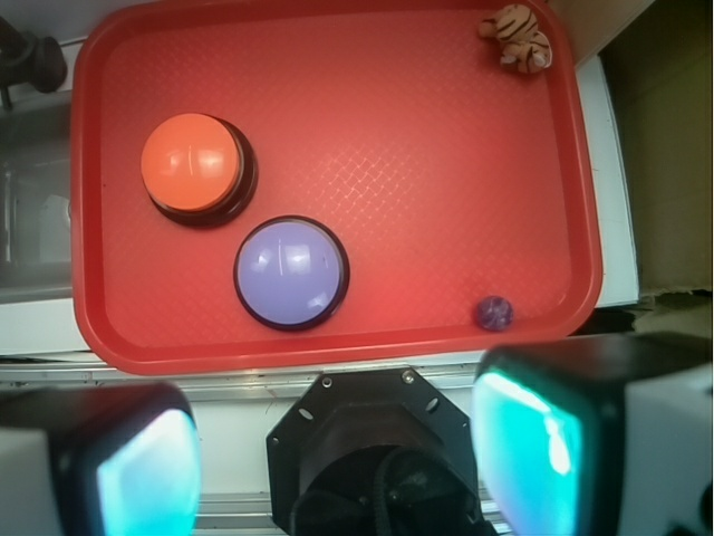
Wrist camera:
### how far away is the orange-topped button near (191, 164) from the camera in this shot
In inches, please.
I'd say 10.1 inches.

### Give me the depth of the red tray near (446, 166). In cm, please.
Estimated at 29.7 centimetres.

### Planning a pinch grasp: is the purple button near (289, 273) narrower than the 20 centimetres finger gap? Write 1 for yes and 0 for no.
1

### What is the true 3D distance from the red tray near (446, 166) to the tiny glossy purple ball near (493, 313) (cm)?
Close to 12.2 centimetres.

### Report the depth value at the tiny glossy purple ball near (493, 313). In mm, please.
Estimated at 267 millimetres.

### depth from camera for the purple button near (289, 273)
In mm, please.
Depth: 257 millimetres.

